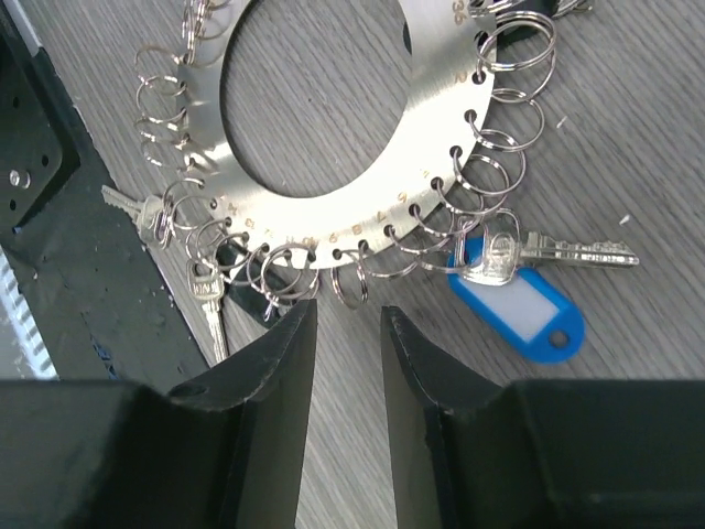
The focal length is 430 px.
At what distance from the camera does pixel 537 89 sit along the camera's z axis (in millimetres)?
130

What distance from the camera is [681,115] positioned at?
0.386 ft

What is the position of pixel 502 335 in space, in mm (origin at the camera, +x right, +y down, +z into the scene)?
(48, 23, 139)

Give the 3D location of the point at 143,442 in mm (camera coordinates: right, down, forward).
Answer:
(-18, 15, 37)

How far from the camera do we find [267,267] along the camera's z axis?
17.8cm

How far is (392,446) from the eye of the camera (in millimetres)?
107

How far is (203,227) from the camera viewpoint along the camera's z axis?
191mm

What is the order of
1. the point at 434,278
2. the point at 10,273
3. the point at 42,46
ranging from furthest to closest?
1. the point at 10,273
2. the point at 42,46
3. the point at 434,278

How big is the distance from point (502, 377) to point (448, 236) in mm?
50

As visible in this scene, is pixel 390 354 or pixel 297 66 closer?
pixel 390 354

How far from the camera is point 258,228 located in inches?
7.03

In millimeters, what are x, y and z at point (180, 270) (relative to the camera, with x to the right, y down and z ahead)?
(-82, 3, 203)

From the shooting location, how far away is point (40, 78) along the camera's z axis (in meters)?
0.233

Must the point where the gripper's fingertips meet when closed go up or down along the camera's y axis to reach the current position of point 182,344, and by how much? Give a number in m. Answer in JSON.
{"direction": "down", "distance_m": 0.021}

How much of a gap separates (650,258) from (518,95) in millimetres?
62

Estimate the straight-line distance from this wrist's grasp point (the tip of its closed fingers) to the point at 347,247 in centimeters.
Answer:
2.7

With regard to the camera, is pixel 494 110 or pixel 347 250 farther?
pixel 347 250

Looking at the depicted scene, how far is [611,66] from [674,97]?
0.019 m

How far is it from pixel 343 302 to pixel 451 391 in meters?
0.095

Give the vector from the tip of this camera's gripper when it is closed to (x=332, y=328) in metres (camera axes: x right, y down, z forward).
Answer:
(-0.006, 0.008, 0.021)

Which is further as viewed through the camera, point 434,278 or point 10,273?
point 10,273

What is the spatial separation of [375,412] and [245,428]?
11.6cm

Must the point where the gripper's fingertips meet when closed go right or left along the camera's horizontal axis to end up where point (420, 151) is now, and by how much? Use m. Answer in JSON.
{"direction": "right", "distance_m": 0.025}

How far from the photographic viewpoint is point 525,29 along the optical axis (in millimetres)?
130

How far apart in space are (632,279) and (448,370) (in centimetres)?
7.5

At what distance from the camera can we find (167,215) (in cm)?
20.3

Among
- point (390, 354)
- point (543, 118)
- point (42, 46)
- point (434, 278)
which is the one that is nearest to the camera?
point (390, 354)
